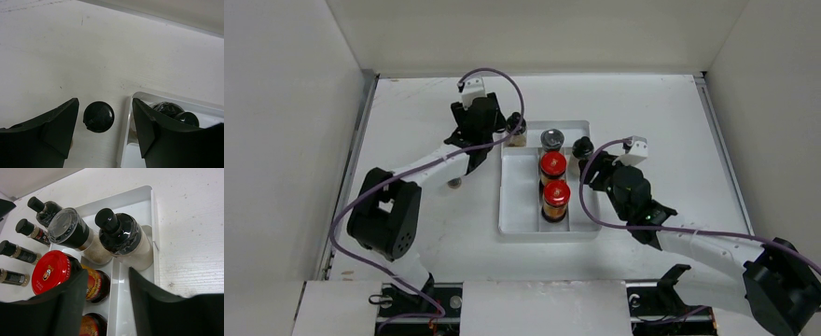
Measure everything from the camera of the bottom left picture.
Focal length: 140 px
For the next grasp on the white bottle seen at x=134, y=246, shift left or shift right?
Right
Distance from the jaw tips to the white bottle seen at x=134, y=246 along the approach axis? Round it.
5 centimeters
